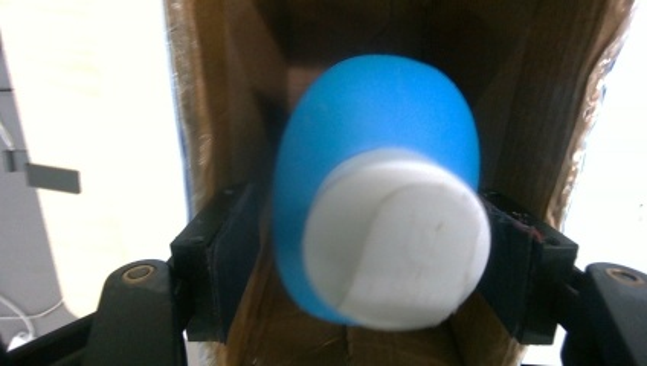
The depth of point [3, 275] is 1236 mm.
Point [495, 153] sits 121 mm from the camera.
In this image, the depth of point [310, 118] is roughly 95 mm.
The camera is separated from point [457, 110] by 96 mm.
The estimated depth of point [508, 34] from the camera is 117 mm.
